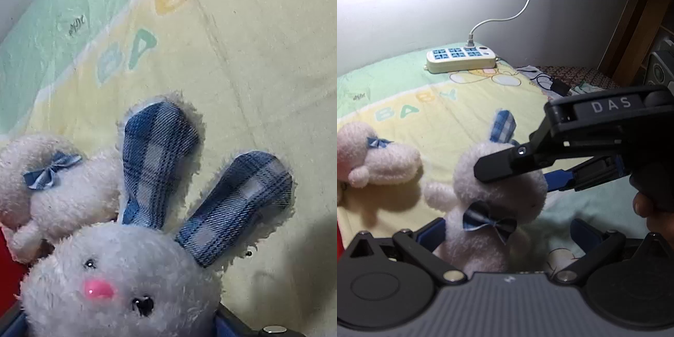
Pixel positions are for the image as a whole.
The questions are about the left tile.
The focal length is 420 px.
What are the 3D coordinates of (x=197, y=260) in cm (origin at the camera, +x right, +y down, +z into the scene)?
(0.9, 2.6, 12.3)

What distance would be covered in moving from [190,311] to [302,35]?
166 mm

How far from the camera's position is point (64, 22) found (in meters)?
0.482

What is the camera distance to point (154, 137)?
0.425 ft

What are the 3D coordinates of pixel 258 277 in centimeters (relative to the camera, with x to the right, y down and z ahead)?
(4.2, 4.9, 19.1)

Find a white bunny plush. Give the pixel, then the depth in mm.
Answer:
[126,321], 105 mm

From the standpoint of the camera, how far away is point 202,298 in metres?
0.116

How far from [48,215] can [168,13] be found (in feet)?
0.586

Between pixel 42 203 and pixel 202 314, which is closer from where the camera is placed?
pixel 202 314

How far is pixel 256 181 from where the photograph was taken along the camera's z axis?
12.5 centimetres

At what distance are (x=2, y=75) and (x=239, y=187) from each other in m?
0.577

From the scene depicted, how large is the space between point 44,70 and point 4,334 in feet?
1.396

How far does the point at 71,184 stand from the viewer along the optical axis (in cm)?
26.3

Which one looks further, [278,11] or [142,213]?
[278,11]

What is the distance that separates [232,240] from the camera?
0.407ft

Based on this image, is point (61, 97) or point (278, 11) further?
point (61, 97)

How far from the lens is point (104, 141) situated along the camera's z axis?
0.328m

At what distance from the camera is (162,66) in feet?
0.990
